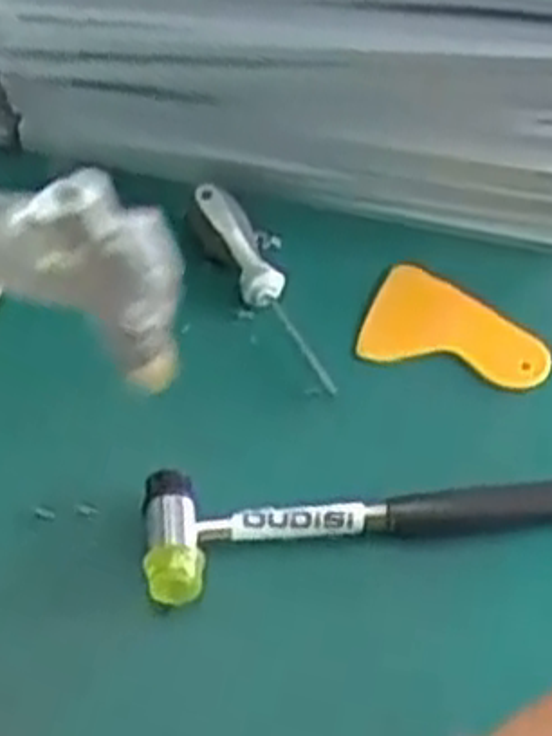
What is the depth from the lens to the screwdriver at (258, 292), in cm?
69.3
